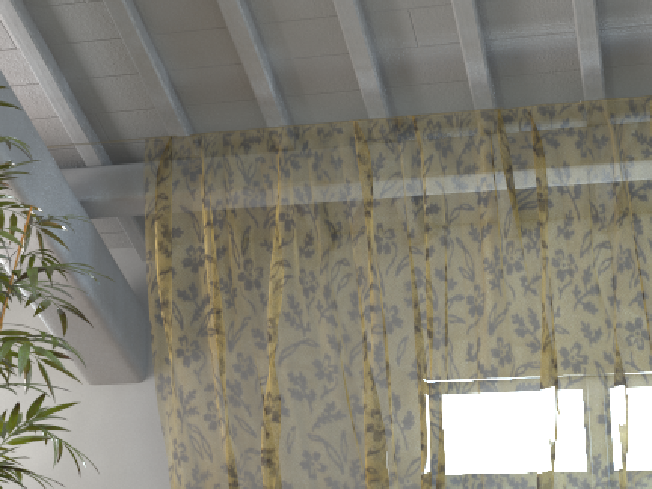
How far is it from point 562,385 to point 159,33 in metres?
6.56

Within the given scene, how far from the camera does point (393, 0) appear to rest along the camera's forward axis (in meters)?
4.92

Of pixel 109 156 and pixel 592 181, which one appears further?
pixel 592 181

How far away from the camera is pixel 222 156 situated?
1211 cm

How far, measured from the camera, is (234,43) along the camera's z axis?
509 cm

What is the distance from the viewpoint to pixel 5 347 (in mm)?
3960

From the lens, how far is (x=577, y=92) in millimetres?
5226

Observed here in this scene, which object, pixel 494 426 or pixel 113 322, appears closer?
pixel 113 322

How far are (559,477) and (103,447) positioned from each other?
489cm

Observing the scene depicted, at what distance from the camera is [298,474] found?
37.3 ft

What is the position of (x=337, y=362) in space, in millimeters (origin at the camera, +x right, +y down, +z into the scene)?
(99, 1018, 11557)

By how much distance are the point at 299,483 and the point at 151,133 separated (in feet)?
20.3

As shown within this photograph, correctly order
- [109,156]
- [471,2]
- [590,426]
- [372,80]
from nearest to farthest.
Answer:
[471,2], [372,80], [109,156], [590,426]

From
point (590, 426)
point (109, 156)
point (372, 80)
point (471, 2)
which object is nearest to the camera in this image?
point (471, 2)

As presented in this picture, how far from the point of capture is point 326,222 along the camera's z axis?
11975 millimetres

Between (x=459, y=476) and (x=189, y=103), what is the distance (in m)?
6.32

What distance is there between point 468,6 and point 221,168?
750cm

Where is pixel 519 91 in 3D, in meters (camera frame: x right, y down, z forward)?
(0.76, -0.60, 5.25)

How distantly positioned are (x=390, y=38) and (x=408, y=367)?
21.7 ft

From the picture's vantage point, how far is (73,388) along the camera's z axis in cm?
631

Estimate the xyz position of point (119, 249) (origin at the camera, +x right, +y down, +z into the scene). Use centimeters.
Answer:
(-98, 2, 637)

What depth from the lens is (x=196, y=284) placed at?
1238 cm

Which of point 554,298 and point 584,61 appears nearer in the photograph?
point 584,61
